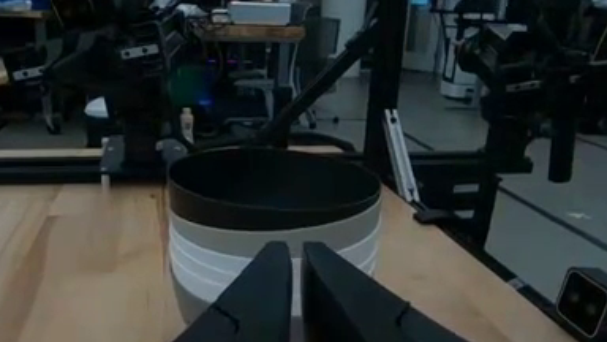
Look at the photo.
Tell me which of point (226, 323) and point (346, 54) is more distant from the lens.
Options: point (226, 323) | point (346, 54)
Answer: point (346, 54)
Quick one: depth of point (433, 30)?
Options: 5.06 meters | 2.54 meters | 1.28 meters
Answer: 5.06 meters
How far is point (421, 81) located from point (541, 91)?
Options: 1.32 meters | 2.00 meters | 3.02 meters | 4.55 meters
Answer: 4.55 meters
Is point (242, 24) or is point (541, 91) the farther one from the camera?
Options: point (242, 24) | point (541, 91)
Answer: point (242, 24)
